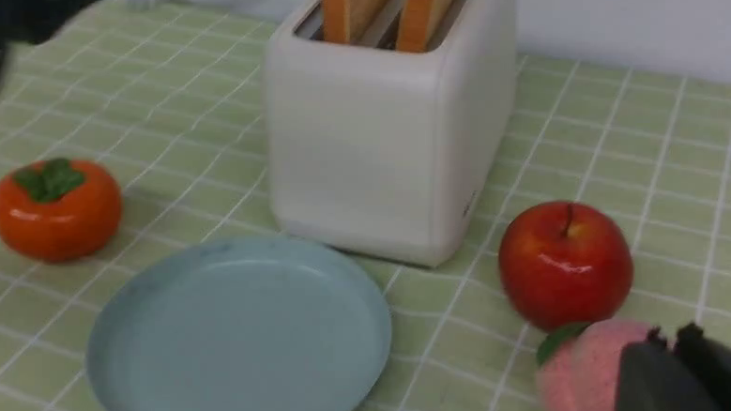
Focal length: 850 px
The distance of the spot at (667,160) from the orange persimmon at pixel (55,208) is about 18.7 in.
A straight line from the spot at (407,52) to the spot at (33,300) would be 12.3 in long.
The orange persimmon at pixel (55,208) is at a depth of 23.2 in.
